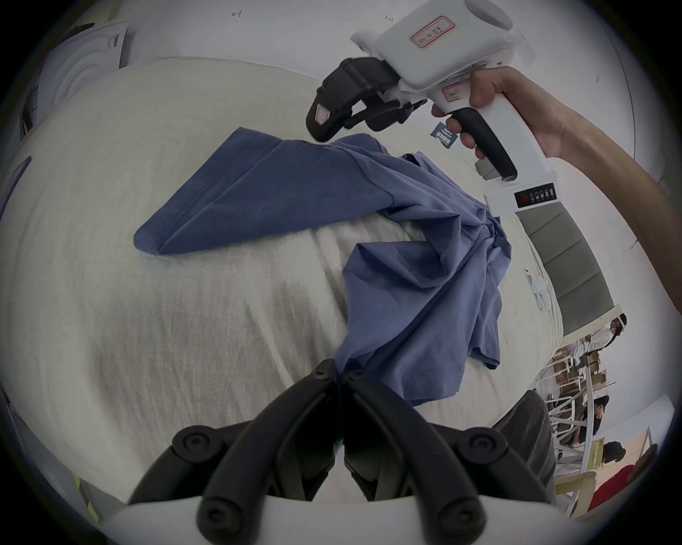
What's the depth to the surface at x=273, y=132?
approx. 0.191 m

What's the depth to the surface at x=408, y=430?
approx. 0.051 m

What's the depth to the surface at x=220, y=251?
approx. 0.126 m

What's the depth to the surface at x=301, y=223?
approx. 0.156 m

What's the depth to the surface at x=357, y=245?
approx. 0.163 m

